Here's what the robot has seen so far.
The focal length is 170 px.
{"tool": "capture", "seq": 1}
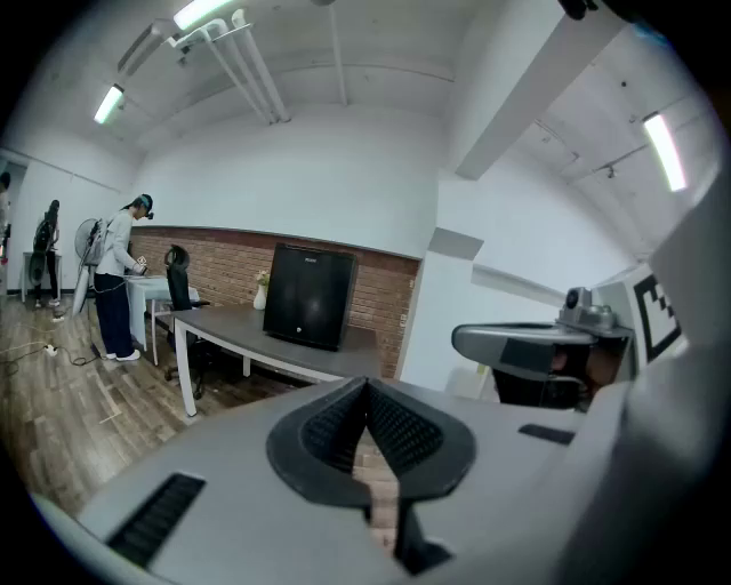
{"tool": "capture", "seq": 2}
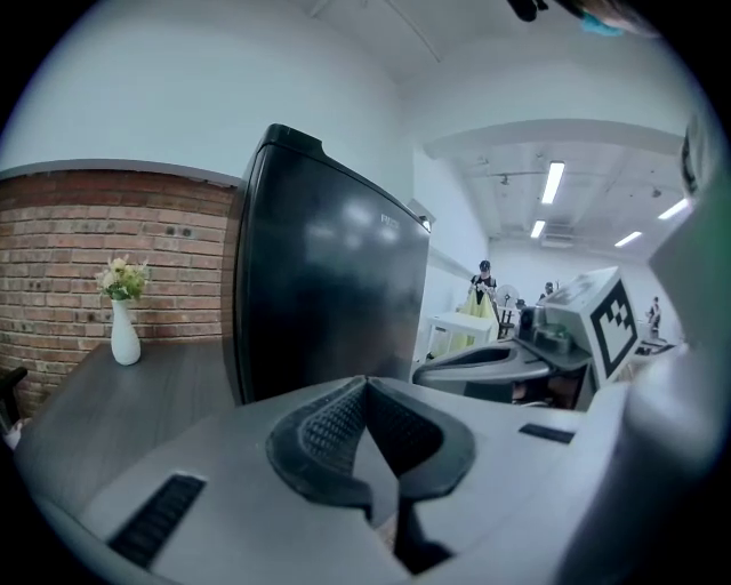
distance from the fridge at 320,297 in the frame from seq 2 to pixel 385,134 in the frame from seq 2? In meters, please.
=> It's about 1.51m.
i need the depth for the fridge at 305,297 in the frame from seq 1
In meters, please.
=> About 0.82m.
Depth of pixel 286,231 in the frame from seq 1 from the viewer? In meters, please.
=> Maybe 1.42m.
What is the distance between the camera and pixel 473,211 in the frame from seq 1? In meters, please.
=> Approximately 1.14m.
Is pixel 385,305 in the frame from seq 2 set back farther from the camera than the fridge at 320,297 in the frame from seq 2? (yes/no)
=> yes
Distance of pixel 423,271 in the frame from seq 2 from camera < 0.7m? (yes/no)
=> yes
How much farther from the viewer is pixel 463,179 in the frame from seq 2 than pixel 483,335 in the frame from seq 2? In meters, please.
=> 1.08m more distance.
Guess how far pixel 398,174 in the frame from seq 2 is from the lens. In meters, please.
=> Pixel 398,174 in the frame from seq 2 sits about 1.06m away.
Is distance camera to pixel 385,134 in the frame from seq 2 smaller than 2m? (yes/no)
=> yes
